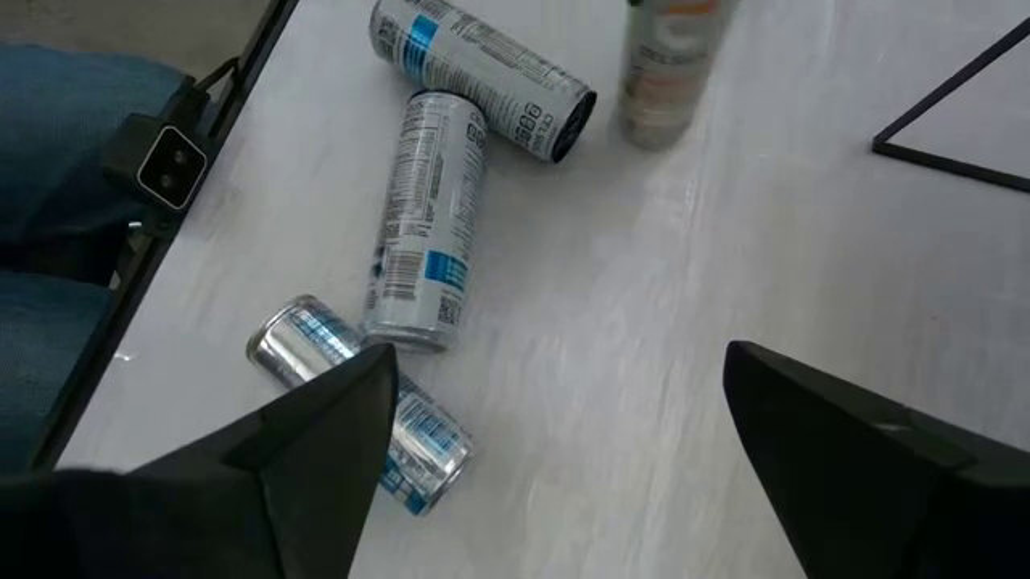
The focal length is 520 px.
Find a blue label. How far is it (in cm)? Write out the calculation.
Position in the image: (444, 267)
Edges: (426, 262), (465, 277)
Size in pixels = sqrt((465 - 426)^2 + (277 - 262)^2) = 42 px
Actual size ≈ 2.6 cm
Distance from the camera = focal length * actual size / size in pixels = 520 * 2.6 / 42 = 32.2 cm
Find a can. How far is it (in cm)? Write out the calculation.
Position in the image: (459, 57)
Edges: (462, 95), (500, 32)
Size in pixels = sqrt((500 - 462)^2 + (95 - 32)^2) = 74 px
Actual size ≈ 4.9 cm
Distance from the camera = focal length * actual size / size in pixels = 520 * 4.9 / 74 = 34.4 cm
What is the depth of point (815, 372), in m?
0.090
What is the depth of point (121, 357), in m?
0.332
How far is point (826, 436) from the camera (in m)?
0.078
